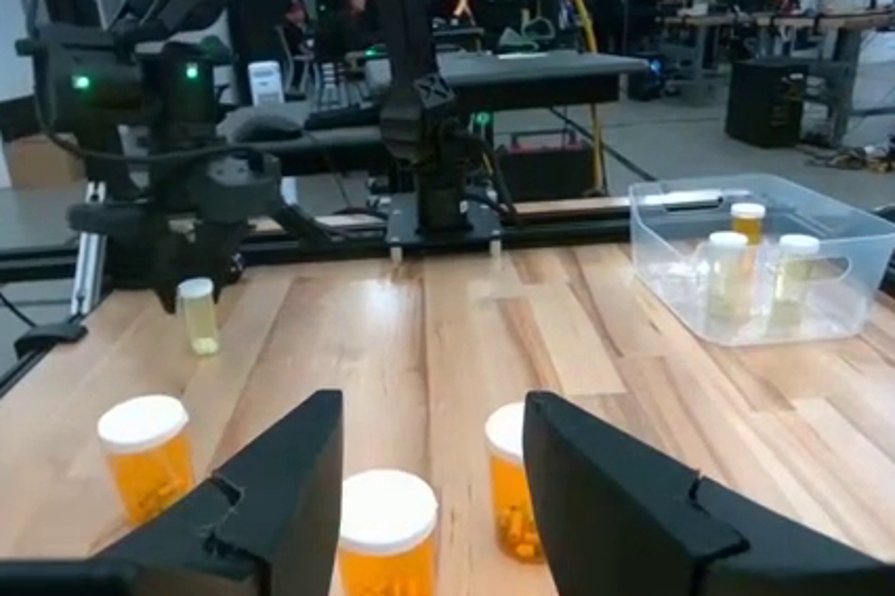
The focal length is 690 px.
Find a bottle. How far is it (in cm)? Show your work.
Pixel: (198, 313)
Opposite edges: (193, 280), (201, 355)
Span in pixels = sqrt((201 - 193)^2 + (355 - 280)^2) = 75 px
Actual span ≈ 6.3 cm
Depth = focal length * actual span / span in pixels = 690 * 6.3 / 75 = 58.0 cm
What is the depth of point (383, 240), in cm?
74.7
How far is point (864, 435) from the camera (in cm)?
38.8
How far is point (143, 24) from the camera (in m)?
0.485
